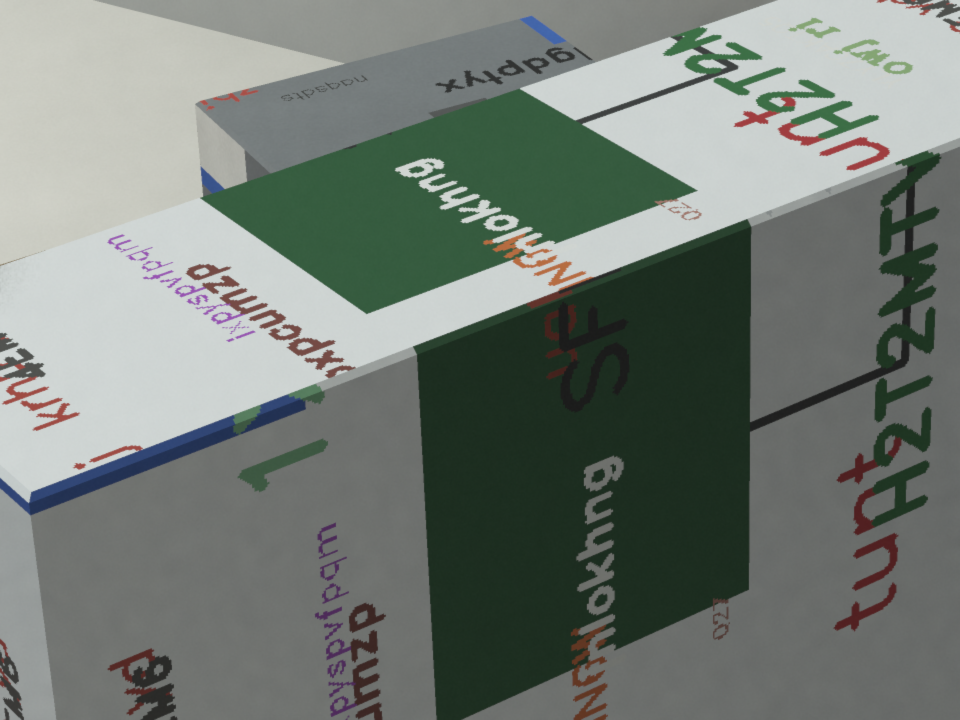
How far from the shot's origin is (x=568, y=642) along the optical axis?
16.82 inches

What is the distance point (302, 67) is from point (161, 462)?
555 mm

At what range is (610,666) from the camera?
0.434 m

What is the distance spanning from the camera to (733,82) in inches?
17.76

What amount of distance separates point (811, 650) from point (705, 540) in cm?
3.2

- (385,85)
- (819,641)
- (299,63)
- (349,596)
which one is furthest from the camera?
(299,63)

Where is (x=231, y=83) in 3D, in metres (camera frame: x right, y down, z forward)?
(-0.070, -0.078, 0.914)

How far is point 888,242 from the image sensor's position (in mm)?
433

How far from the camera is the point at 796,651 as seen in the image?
0.456 metres

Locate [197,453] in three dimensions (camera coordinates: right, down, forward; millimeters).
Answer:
(-33, 11, 377)

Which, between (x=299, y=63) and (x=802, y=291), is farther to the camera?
(x=299, y=63)

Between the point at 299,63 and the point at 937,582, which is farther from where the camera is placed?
the point at 299,63

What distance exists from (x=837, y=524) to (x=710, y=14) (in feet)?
1.347

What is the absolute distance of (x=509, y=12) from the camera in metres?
0.881

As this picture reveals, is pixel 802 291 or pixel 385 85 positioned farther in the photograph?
pixel 385 85

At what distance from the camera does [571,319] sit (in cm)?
40.4

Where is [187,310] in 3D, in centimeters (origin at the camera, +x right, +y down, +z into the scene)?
(-3.6, -0.6, 40.1)

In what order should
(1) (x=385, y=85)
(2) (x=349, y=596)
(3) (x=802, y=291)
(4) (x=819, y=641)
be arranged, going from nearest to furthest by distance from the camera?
(2) (x=349, y=596), (3) (x=802, y=291), (4) (x=819, y=641), (1) (x=385, y=85)

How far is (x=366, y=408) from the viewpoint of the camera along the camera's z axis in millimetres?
390

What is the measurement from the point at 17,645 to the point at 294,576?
0.113ft

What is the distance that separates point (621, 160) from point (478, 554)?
58 mm

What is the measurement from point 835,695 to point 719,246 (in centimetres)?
8.3

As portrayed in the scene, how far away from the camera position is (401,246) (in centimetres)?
41.3
